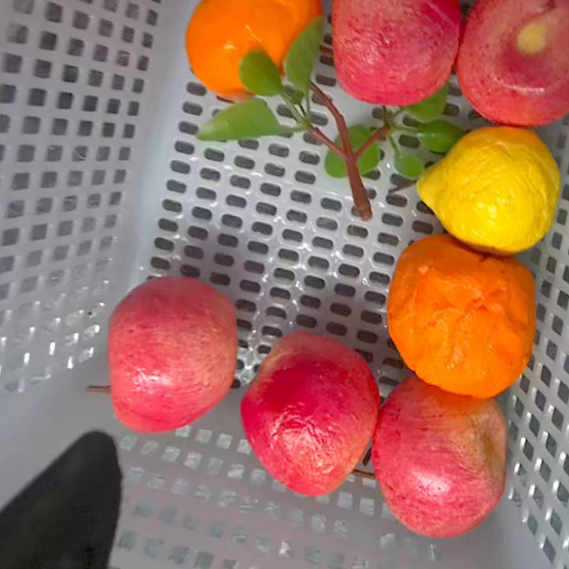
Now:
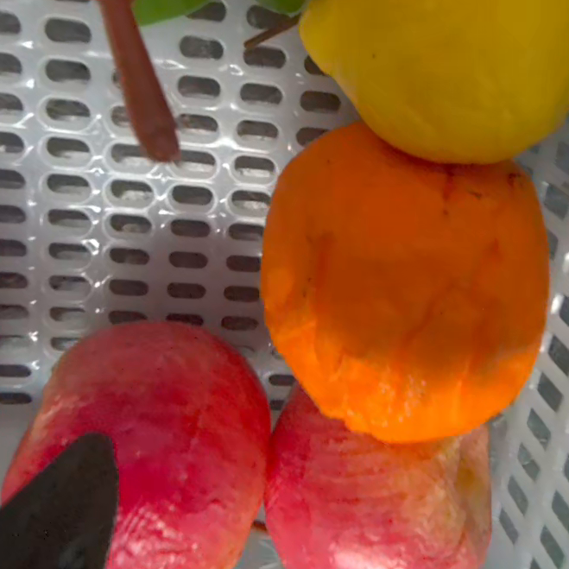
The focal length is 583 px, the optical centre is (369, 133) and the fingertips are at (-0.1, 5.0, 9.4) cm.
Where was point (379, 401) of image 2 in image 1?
[442, 354]
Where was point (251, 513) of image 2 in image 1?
[368, 433]
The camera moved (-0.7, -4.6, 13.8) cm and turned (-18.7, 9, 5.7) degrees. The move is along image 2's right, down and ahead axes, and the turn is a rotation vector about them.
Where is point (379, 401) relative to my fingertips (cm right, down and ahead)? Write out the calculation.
Same point in image 1: (442, 354)
Lens distortion: small
Corrected for the turn = (442, 354) rotated by (18.7, -9, -5.7) degrees = (359, 150)
Parallax in y = 150 − 401 = -251 px
Pixels from centre = 150 − 133 = 17 px
Depth = (focal length × move down − pixels from centre × move ahead) / parallax = (583 × (-4.6) − 17 × 13.8) / (-251) = (-2681.8 − 234.6) / (-251) = -2916.4 / (-251) = 11.6 cm
Right of the camera ≈ 0.2 cm
Down from the camera ≈ 5.0 cm
From the fingertips = (right, down, depth) − fingertips = (0.2, 5.0, 11.6) − (-0.1, 5.0, 9.4) = (0.3, 0.0, 2.2) cm
If I closed now, would that point be between the fingertips? no
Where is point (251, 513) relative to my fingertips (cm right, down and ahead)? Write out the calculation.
Same point in image 1: (368, 433)
Lens distortion: small
Corrected for the turn = (368, 433) rotated by (18.7, -9, -5.7) degrees = (298, 225)
Parallax in y = 225 − 513 = -288 px
Pixels from centre = 225 − 133 = 92 px
Depth = (focal length × move down − pixels from centre × move ahead) / parallax = (583 × (-4.6) − 92 × 13.8) / (-288) = (-2681.8 − 1269.6) / (-288) = -3951.4 / (-288) = 13.7 cm
Right of the camera ≈ -2.8 cm
Down from the camera ≈ 8.4 cm
From the fingertips = (right, down, depth) − fingertips = (-2.8, 8.4, 13.7) − (-0.1, 5.0, 9.4) = (-2.7, 3.4, 4.3) cm
If I closed now, would that point be between the fingertips? no
